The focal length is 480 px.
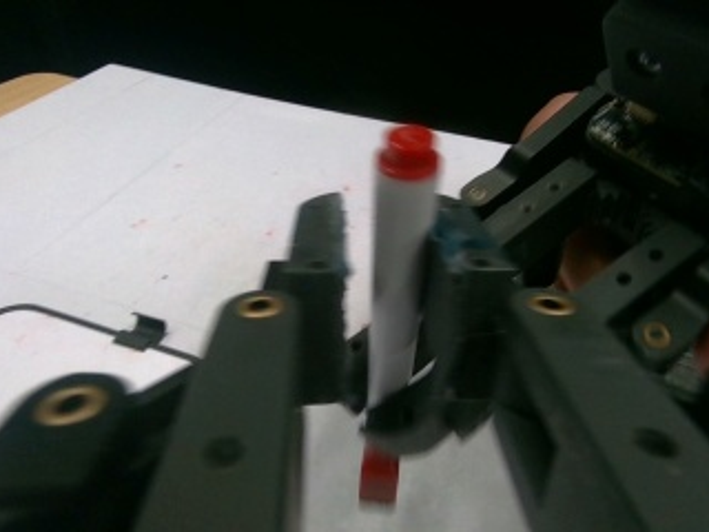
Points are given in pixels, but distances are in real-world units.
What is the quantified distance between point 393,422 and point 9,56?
4.104 ft

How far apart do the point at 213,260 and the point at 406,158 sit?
0.213 m

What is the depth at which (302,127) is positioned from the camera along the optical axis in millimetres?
421

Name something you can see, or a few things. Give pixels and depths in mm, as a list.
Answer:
- small black clip [142,329]: 231 mm

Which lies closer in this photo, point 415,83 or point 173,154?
point 173,154

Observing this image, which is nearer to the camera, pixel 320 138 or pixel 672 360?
pixel 672 360

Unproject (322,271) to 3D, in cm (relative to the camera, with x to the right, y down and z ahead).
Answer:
(-0.5, 0.1, 8.2)

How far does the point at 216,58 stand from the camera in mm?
762

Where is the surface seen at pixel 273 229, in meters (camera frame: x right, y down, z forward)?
(-0.052, -0.023, 0.308)

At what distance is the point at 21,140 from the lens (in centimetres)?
36.4

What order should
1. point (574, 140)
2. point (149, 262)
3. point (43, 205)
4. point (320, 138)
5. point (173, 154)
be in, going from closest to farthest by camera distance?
point (574, 140), point (149, 262), point (43, 205), point (173, 154), point (320, 138)

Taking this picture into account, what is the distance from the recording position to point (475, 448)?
20.3 cm

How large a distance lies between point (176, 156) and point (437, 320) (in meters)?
0.327

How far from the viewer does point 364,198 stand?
34.4 centimetres

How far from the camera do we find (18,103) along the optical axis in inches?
17.45

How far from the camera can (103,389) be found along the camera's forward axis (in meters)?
0.062

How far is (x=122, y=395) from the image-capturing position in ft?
0.201

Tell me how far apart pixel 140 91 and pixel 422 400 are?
448mm
